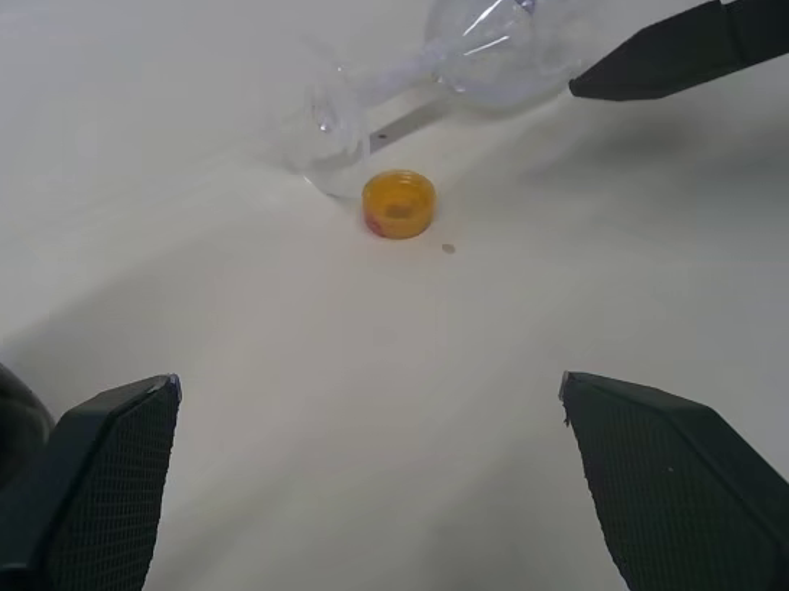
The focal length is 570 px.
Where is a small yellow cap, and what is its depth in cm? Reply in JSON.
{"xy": [399, 198], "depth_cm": 23.2}
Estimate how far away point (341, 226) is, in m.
0.234
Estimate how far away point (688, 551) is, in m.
0.069
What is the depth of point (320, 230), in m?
0.233
